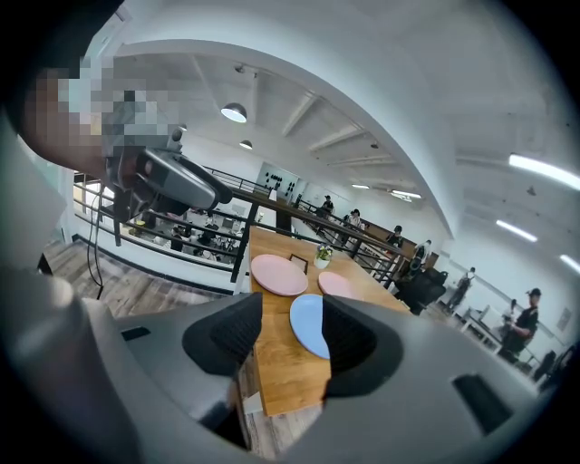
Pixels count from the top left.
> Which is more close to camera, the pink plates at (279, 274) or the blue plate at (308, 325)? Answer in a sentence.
The blue plate is nearer the lens.
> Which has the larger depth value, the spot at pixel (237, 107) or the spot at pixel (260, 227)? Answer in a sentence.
The spot at pixel (237, 107) sits farther back.
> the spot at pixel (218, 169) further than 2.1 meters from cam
yes
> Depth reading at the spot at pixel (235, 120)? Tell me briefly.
Depth: 2.10 meters.
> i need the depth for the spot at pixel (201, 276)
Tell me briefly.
1.13 meters or so.
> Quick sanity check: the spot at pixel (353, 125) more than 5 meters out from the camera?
no
